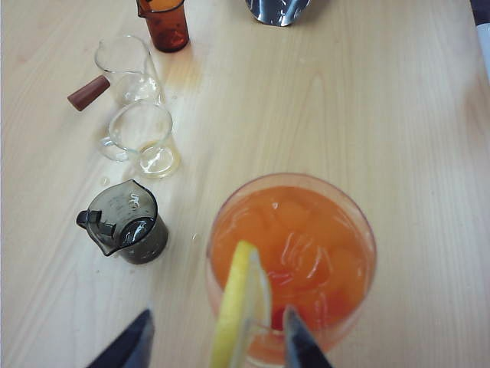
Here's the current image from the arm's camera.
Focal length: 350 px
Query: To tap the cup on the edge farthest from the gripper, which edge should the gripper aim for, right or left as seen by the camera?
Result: left
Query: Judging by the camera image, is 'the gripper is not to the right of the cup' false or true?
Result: false
